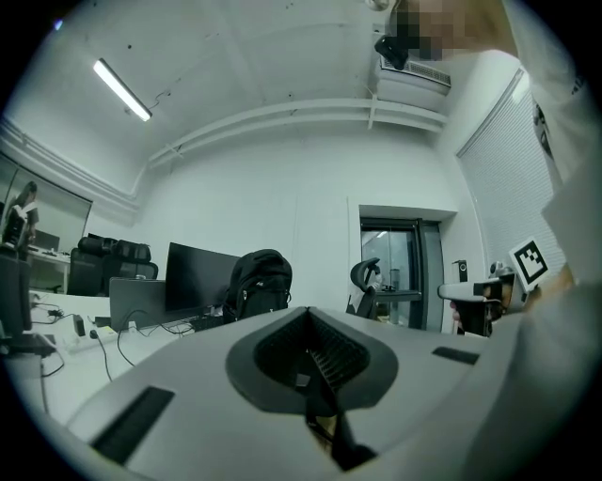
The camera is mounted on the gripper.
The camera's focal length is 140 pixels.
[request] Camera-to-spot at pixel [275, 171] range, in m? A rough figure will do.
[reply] Around 1.5 metres.
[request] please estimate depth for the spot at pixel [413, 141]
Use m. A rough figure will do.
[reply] Around 1.4 metres.
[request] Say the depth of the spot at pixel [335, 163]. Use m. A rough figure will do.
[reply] Around 1.4 metres.
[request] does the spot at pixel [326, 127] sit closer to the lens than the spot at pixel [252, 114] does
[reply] No.
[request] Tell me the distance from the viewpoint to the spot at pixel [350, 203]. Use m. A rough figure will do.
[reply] Around 1.3 metres.
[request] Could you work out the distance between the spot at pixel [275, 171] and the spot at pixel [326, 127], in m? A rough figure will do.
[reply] Around 1.0 metres.
